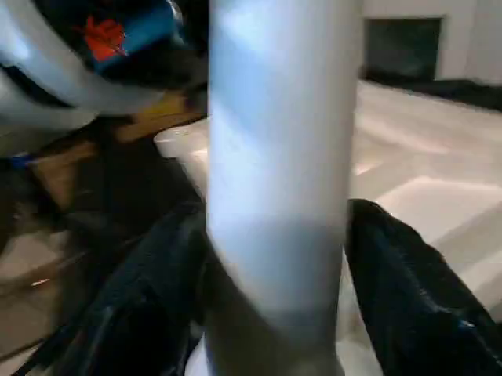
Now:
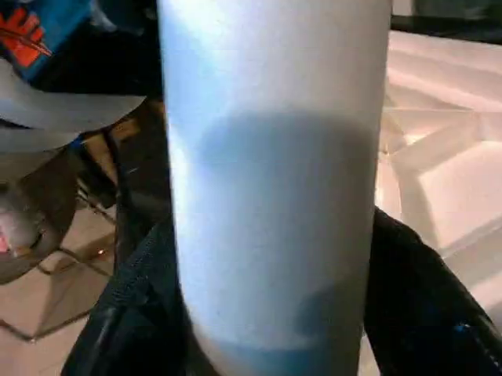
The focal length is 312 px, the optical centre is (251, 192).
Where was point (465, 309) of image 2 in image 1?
on the gripper
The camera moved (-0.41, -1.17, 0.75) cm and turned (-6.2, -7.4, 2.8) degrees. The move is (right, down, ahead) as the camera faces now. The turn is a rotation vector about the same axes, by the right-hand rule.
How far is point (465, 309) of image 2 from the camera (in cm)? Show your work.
In image 1: it moves with the camera, so can't triangulate
Estimated depth: about 5.8 cm
